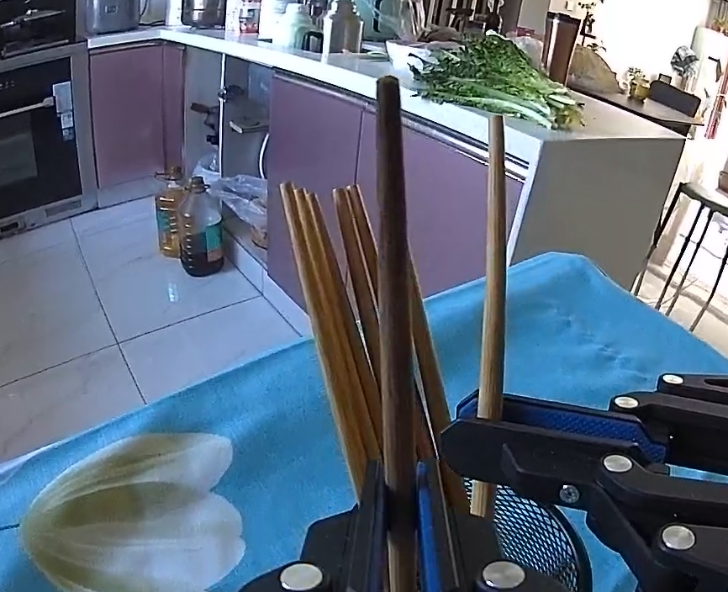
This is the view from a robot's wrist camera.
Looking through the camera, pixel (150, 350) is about 1.46m away.
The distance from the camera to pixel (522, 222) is 0.75m.
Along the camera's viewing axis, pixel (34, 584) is 0.20m out.
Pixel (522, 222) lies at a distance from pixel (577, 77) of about 1.71m.
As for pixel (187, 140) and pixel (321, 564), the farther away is pixel (187, 140).
